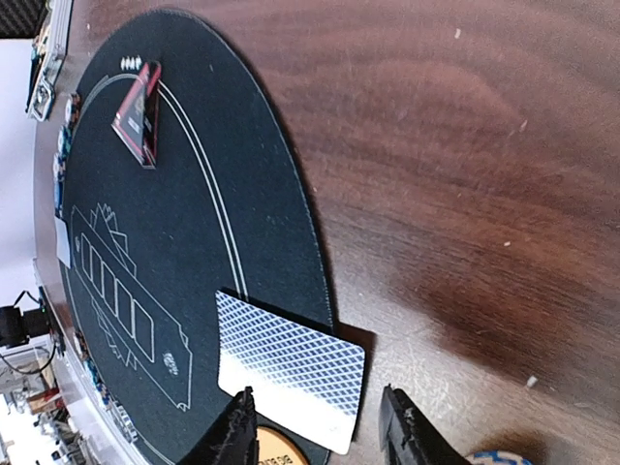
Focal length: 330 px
the surface at column 87, row 265 further from lens than the surface at column 343, row 61
Reply YES or NO. YES
What is the depth separation between the surface at column 480, row 119 and the surface at column 164, row 289, the farther of the two? Use cm. Reply in plain English. 11.0 centimeters, approximately.
Out of the surface at column 304, row 371 and the surface at column 433, row 186, which one is the farther away? Reply in plain English. The surface at column 304, row 371 is the more distant one.
At what distance from the camera does the surface at column 458, row 175 appear? Use cm. Reply in plain English. It's 9.6 centimeters away.
Roughly how far is the surface at column 304, row 371 from the surface at column 343, row 61 in the actual scene? Use cm. Reply in plain English. Close to 12.9 centimeters.
